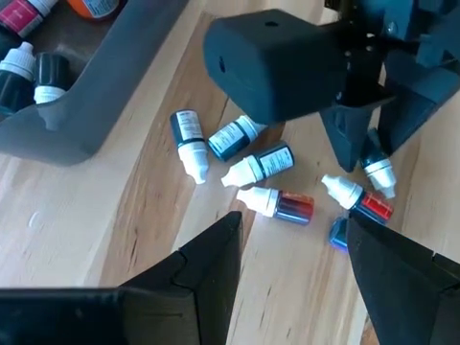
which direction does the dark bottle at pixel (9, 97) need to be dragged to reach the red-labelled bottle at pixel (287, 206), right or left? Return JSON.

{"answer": "right"}

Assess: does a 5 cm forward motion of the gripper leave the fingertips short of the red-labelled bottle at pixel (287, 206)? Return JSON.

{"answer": true}

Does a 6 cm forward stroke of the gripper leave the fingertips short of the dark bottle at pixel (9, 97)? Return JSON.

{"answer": true}

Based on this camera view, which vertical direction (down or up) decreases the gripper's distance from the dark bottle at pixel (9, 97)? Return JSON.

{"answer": "up"}

